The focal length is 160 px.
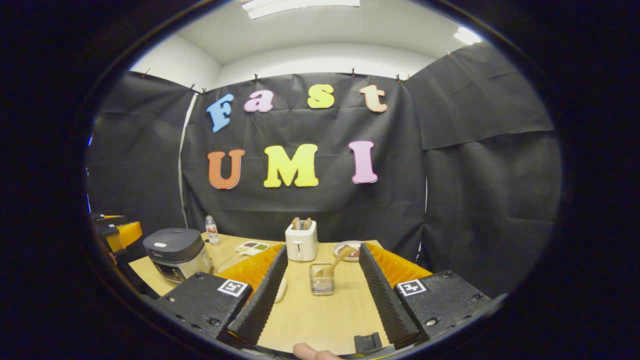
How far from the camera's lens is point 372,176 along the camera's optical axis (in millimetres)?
977

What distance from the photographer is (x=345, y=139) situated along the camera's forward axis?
3.385 feet

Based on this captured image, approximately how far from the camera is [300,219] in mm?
995

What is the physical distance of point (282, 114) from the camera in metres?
1.062

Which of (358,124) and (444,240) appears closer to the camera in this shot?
(444,240)

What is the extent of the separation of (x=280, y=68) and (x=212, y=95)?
2.308ft

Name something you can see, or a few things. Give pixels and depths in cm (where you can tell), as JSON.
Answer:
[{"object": "wire chopstick holder", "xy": [321, 280]}, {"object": "wooden spoon", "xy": [340, 256], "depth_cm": 41.6}, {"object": "toaster", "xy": [301, 241], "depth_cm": 64.4}]

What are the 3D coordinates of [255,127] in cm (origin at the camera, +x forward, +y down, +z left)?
(105.3, -46.9, 49.1)

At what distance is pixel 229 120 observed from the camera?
1044 mm

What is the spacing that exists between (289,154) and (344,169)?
37.8 cm

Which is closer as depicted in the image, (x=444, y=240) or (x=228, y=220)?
(x=444, y=240)

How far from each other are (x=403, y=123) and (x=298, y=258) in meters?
1.182

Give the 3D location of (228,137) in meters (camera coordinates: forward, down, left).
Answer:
(1.034, -0.402, 0.709)

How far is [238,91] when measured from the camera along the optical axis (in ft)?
3.479

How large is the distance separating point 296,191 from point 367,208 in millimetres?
468

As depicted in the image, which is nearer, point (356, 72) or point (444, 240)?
point (444, 240)

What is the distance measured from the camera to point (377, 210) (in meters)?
0.982

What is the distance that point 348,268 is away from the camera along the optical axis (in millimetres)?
577
